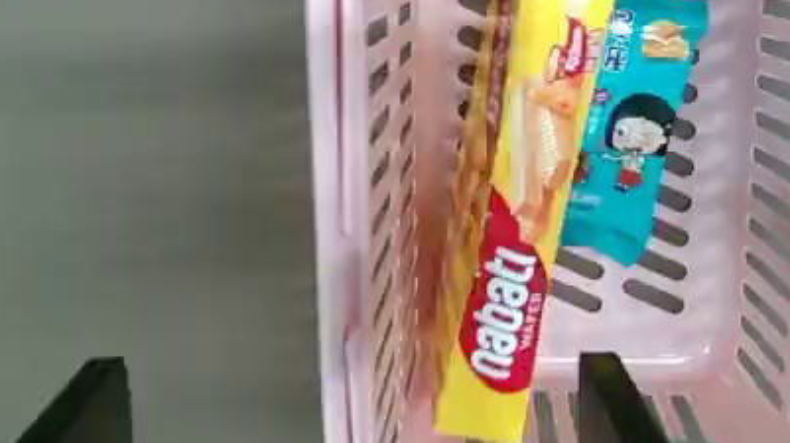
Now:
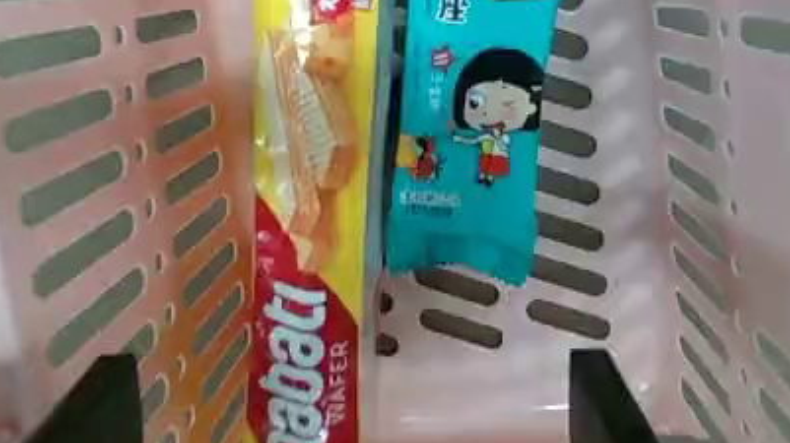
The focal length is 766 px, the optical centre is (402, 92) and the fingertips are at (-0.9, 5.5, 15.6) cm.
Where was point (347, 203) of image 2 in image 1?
[557, 199]
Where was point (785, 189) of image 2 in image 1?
out of view
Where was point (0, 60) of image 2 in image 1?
[370, 86]
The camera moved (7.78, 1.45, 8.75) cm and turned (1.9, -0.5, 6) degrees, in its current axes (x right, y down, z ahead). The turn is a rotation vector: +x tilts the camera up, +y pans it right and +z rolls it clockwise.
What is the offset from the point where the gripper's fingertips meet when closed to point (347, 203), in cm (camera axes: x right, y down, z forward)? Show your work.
Same point in image 1: (557, 199)
Lens distortion: small
Without the rotation = (557, 199) rotated by (-1.9, 0.5, -6) degrees = (576, 208)
Disparity in x = 576 - 347 = 229 px
Pixels from centre = 576 - 402 = 174 px
Depth = (focal length * move right - pixels from centre * move ahead) / disparity = (766 * 7.78 - 174 * 8.75) / 229 = (5959.48 - 1522.5) / 229 = 4436.98 / 229 = 19.4 cm
Right of the camera = (x - centre x) * depth / focal length = (347 - 402) * 19.4 / 766 = -1.4 cm
Down from the camera = (y - centre y) * depth / focal length = (203 - 92) * 19.4 / 766 = 2.8 cm
From the fingertips = (right, down, depth) - fingertips = (-1.4, 2.8, 19.4) - (-0.9, 5.5, 15.6) = (-0.5, -2.7, 3.8) cm
If I closed now, would that point be between the fingertips? no
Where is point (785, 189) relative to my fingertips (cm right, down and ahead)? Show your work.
Same point in image 1: out of view, so can't triangulate
Estimated depth: about 17.6 cm
Right of the camera = (x - centre x) * depth / focal length = (785 - 402) * 17.6 / 766 = 8.8 cm
Down from the camera = (y - centre y) * depth / focal length = (189 - 92) * 17.6 / 766 = 2.2 cm
From the fingertips = (right, down, depth) - fingertips = (8.8, 2.2, 17.6) - (-0.9, 5.5, 15.6) = (9.7, -3.3, 2.0) cm
If I closed now, would that point be between the fingertips? no
